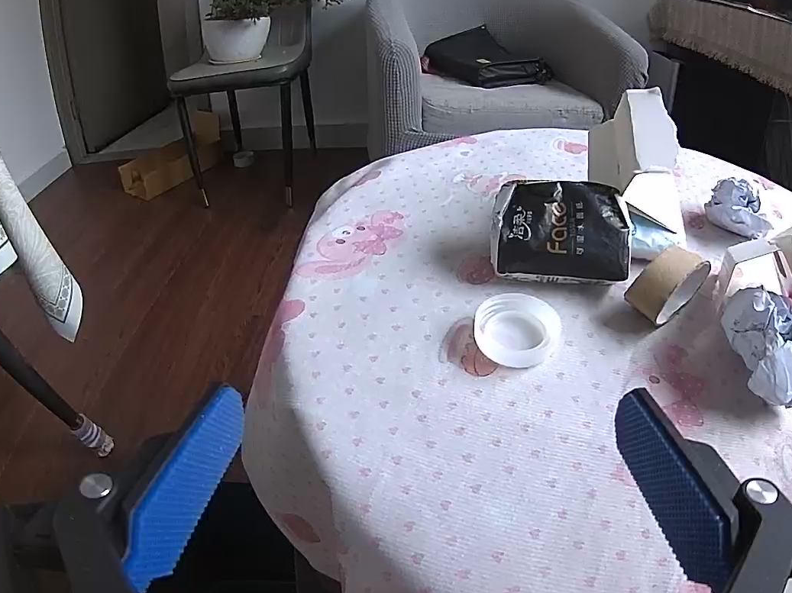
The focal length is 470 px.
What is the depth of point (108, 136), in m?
2.021
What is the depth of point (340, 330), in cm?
22.0
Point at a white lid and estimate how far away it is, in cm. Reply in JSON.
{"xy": [515, 328], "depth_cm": 21.4}
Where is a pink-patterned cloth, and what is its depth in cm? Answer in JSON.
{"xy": [473, 507], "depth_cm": 14.6}
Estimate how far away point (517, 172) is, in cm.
37.1
